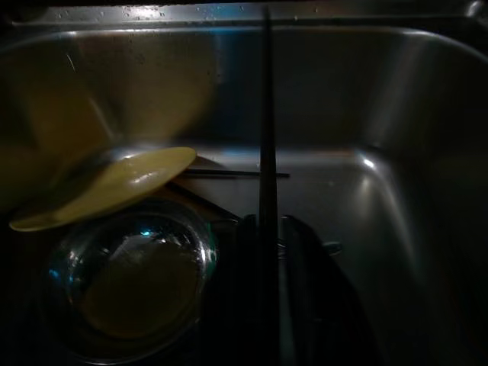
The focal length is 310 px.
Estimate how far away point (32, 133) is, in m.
0.340
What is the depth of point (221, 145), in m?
0.427
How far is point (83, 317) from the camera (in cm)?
26.4
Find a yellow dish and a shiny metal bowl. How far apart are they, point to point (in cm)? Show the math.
Yellow dish: pixel (131, 178), depth: about 39.5 cm
Shiny metal bowl: pixel (126, 276), depth: about 28.9 cm
Gap across the image: about 9.8 cm
Depth gap = 39.5 - 28.9 = 10.6 cm
Straight-line distance = sqrt(gap across the image^2 + depth gap^2) = sqrt(9.8^2 + 10.6^2) = 14.4 cm
